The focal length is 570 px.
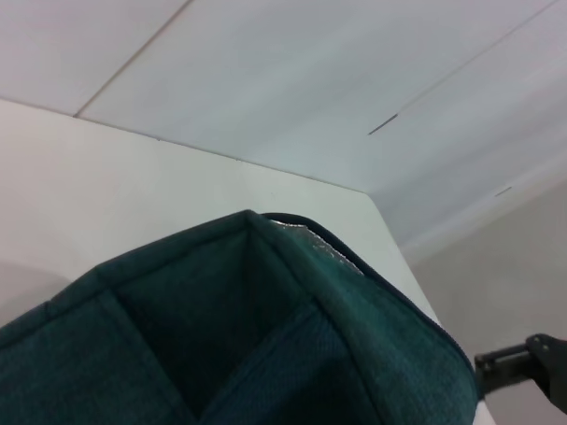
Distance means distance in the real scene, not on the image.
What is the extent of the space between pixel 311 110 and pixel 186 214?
0.601ft

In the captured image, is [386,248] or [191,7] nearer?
[191,7]

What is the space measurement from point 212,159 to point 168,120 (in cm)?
9.3

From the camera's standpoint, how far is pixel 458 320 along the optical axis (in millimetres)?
1528

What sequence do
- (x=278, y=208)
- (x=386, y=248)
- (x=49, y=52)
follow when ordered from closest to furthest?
(x=49, y=52) < (x=278, y=208) < (x=386, y=248)

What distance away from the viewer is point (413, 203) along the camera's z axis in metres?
1.090

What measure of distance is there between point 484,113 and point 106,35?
0.577 meters

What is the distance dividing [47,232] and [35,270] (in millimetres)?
33

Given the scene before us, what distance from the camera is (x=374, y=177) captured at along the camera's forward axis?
2.877ft

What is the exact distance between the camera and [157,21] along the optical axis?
397 mm

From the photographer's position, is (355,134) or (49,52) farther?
(355,134)

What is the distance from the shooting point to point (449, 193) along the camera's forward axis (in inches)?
44.20

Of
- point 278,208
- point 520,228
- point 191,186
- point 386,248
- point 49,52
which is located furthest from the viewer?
point 520,228

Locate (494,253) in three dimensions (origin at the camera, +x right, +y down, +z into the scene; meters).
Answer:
(0.546, 0.107, 1.490)

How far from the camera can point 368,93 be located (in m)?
0.617

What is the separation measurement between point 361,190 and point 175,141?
0.425m

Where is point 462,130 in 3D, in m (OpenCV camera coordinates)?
(0.260, -0.120, 0.837)

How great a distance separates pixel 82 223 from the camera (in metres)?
0.408

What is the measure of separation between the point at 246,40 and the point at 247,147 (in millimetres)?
182

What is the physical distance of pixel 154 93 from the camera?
472 mm

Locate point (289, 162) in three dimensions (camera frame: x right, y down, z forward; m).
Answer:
(0.007, -0.062, 0.707)

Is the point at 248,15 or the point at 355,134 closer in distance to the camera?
the point at 248,15

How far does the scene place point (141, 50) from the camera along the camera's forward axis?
418 millimetres
